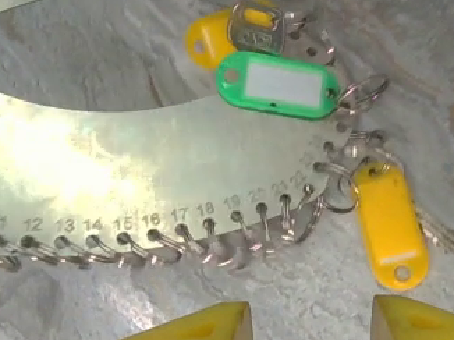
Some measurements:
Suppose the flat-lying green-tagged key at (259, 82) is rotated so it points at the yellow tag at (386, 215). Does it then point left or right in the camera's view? right
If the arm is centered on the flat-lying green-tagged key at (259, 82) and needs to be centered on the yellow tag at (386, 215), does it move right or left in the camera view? right
